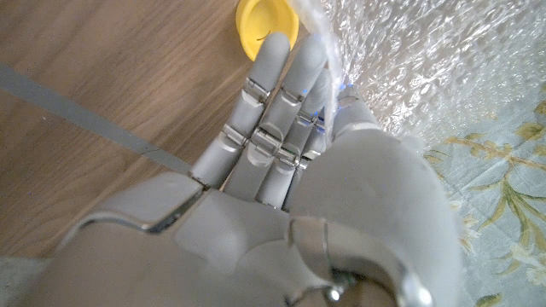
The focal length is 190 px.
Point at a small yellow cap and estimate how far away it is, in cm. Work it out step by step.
Position in the image: (264, 16)
Edge pixels: (238, 30), (298, 30)
Size in the image = 298 - 238 = 60 px
Physical size: about 5.5 cm
Distance = focal length * physical size / size in the image = 190 * 5.5 / 60 = 17.4 cm
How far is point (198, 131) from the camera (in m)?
0.243
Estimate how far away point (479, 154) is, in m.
0.361
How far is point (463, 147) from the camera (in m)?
0.376
